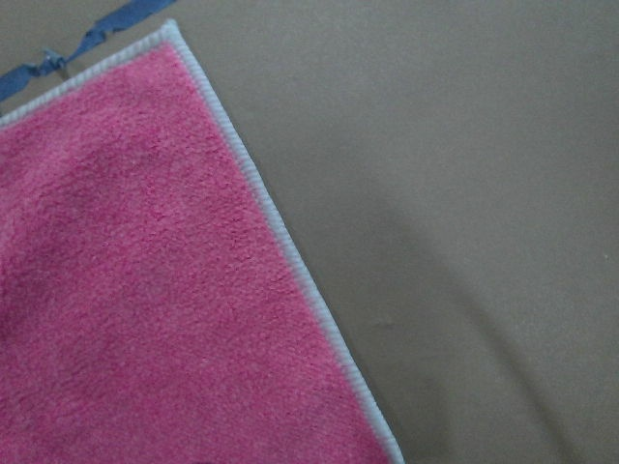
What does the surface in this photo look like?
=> It is a plain, flat, dull grey-brown surface.
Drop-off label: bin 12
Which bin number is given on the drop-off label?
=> The drop-off label gives bin 12.
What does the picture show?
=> It shows the corner of a pink cloth with a pale edge on a grey-brown surface, near a ragged blue strip.
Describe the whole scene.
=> A fluffy pink cloth with a pale stitched border covers the left side of the view, with one corner pointing up. It lies on a plain grey-brown surface with a faint shadow on the right. A strip of torn-looking blue material, perhaps tape, runs across the top left.
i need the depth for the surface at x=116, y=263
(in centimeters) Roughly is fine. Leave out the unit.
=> 18
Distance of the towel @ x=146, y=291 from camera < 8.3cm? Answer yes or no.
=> no
